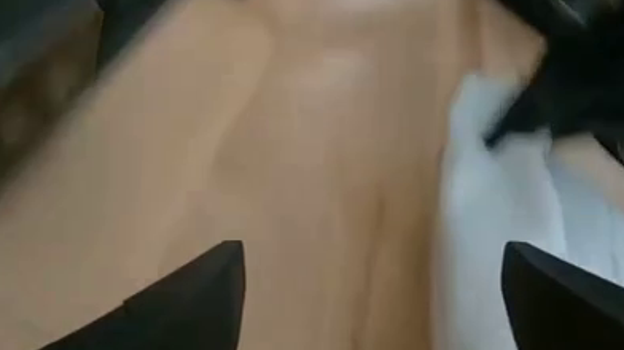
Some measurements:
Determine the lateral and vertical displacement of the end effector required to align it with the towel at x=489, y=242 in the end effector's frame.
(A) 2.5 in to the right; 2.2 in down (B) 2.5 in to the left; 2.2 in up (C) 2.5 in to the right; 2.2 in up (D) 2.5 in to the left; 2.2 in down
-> (A) 2.5 in to the right; 2.2 in down
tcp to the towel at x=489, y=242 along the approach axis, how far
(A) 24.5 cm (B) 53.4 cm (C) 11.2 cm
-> (C) 11.2 cm
